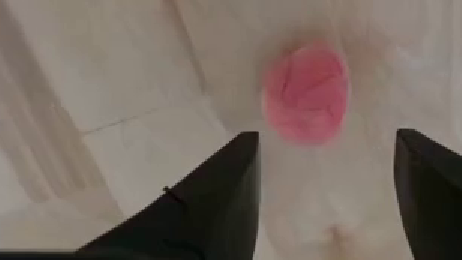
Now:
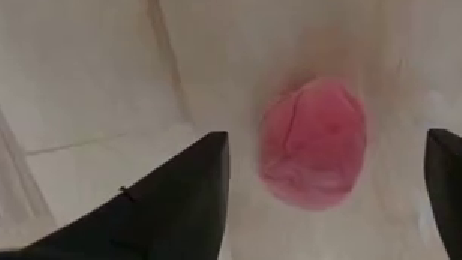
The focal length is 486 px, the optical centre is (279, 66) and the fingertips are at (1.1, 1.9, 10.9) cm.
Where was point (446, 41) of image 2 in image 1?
[402, 5]
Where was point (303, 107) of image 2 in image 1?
[295, 65]
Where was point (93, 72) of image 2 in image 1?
[130, 61]
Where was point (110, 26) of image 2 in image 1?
[139, 23]
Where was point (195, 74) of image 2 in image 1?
[210, 53]
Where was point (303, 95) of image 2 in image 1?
[294, 58]
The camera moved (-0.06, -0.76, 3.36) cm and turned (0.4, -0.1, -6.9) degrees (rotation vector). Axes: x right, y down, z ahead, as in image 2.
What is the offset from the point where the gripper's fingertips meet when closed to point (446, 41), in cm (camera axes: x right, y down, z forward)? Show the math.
Match in image 1: (402, 5)
Lens distortion: small
Without the rotation = (402, 5) rotated by (-0.4, 0.1, 6.9) degrees = (409, 24)
Parallax in x = 409 - 446 = -37 px
Pixels from centre = 409 - 279 = 130 px
Depth = (focal length · move right - pixels from centre · move ahead) / parallax = (486 · (-0.06) - 130 · 3.36) / (-37) = (-29.16 - 436.8) / (-37) = -465.96 / (-37) = 12.6 cm
Right of the camera = (x - centre x) · depth / focal length = (446 - 279) · 12.6 / 486 = 4.3 cm
Down from the camera = (y - centre y) · depth / focal length = (41 - 66) · 12.6 / 486 = -0.6 cm
Offset = (right, down, depth) - fingertips = (4.3, -0.6, 12.6) - (1.1, 1.9, 10.9) = (3.2, -2.5, 1.7) cm
Between the fingers? no
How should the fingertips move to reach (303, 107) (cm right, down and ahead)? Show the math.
Match in image 1: (295, 65)
Lens distortion: small
Without the rotation = (295, 65) rotated by (-0.4, 0.1, 6.9) degrees = (296, 70)
Parallax in y = 70 - 107 = -37 px
Pixels from centre = 70 - 66 = 4 px
Depth = (focal length · move down - pixels from centre · move ahead) / parallax = (486 · (-0.76) - 4 · 3.36) / (-37) = (-369.36 - 13.44) / (-37) = -382.8 / (-37) = 10.3 cm
Right of the camera = (x - centre x) · depth / focal length = (303 - 279) · 10.3 / 486 = 0.5 cm
Down from the camera = (y - centre y) · depth / focal length = (107 - 66) · 10.3 / 486 = 0.9 cm
Offset = (right, down, depth) - fingertips = (0.5, 0.9, 10.3) - (1.1, 1.9, 10.9) = (-0.6, -1.0, -0.6) cm
Between the fingers? maybe
